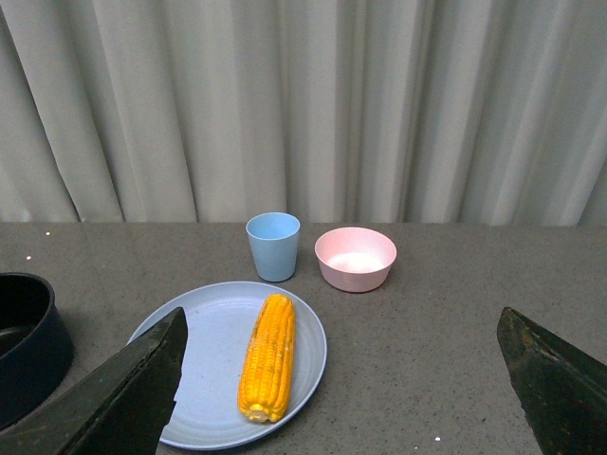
How much lateral travel brings the tool tip in line with the wide light-blue plate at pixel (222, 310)? Answer in a sentence.
Answer: Laterally, the wide light-blue plate lies away from the gripper tips by 11.7 cm left.
Ignoring left-right and up-down, how far ahead of the fingers along the gripper's axis is the wide light-blue plate? Answer in a sentence.
Answer: Along where the gripper points, the separation between its tips and the wide light-blue plate is 30.5 cm.
